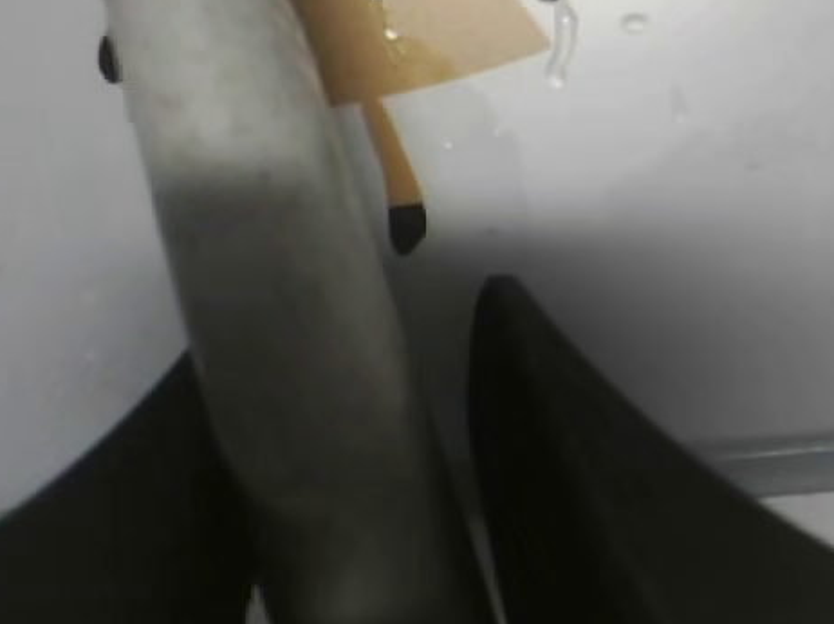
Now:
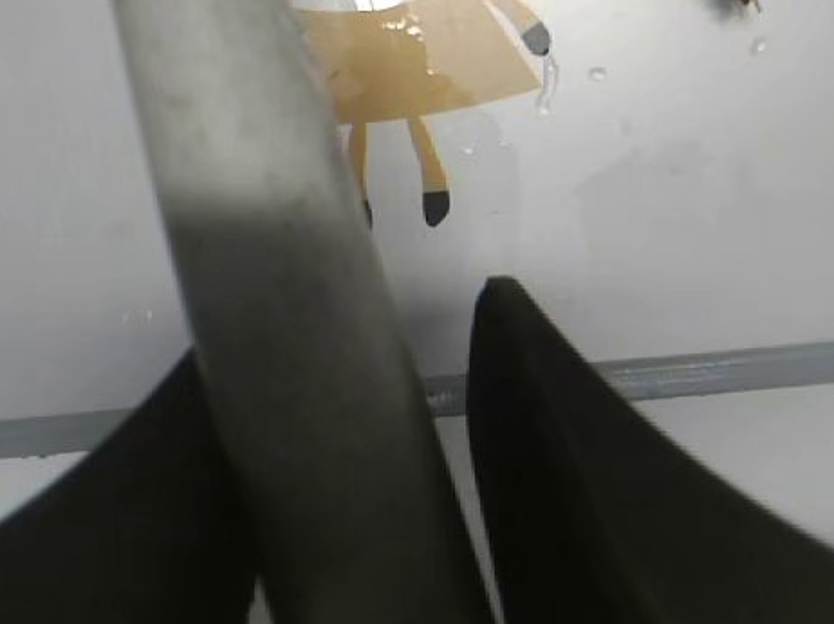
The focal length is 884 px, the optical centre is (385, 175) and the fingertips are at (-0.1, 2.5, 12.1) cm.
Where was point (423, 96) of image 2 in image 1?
[382, 69]
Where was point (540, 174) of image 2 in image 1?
[555, 173]
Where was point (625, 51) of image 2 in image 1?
out of view
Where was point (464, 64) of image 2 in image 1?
[440, 19]
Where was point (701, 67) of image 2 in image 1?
[798, 9]
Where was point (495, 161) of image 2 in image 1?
[488, 158]
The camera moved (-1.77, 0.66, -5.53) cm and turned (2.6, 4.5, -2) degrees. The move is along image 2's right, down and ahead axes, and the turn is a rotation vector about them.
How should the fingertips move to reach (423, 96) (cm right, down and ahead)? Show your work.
Match in image 1: (382, 69)
Lens distortion: small
Corrected for the turn = (382, 69) rotated by (-2.6, -4.5, 2) degrees = (316, 108)
Parallax in x = 316 - 423 = -107 px
Pixels from centre = 316 - 385 = -69 px
Depth = (focal length * move right - pixels from centre * move ahead) / parallax = (884 * (-1.77) - (-69) * (-5.53)) / (-107) = (-1564.68 - 381.57) / (-107) = -1946.25 / (-107) = 18.2 cm
Right of the camera = (x - centre x) * depth / focal length = (423 - 385) * 18.2 / 884 = 0.8 cm
Down from the camera = (y - centre y) * depth / focal length = (96 - 175) * 18.2 / 884 = -1.6 cm
From the fingertips = (right, down, depth) - fingertips = (0.8, -1.6, 18.2) - (-0.1, 2.5, 12.1) = (0.9, -4.1, 6.1) cm
Between the fingers? no
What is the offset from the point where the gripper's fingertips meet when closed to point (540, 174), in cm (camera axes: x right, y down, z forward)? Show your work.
Match in image 1: (555, 173)
Lens distortion: small
Corrected for the turn = (555, 173) rotated by (-2.6, -4.5, 2) degrees = (483, 218)
Parallax in x = 483 - 540 = -57 px
Pixels from centre = 483 - 385 = 98 px
Depth = (focal length * move right - pixels from centre * move ahead) / parallax = (884 * (-1.77) - 98 * (-5.53)) / (-57) = (-1564.68 - (-541.94)) / (-57) = -1022.74 / (-57) = 17.9 cm
Right of the camera = (x - centre x) * depth / focal length = (540 - 385) * 17.9 / 884 = 3.1 cm
Down from the camera = (y - centre y) * depth / focal length = (174 - 175) * 17.9 / 884 = 0.0 cm
From the fingertips = (right, down, depth) - fingertips = (3.1, 0.0, 17.9) - (-0.1, 2.5, 12.1) = (3.2, -2.5, 5.8) cm
Between the fingers? no
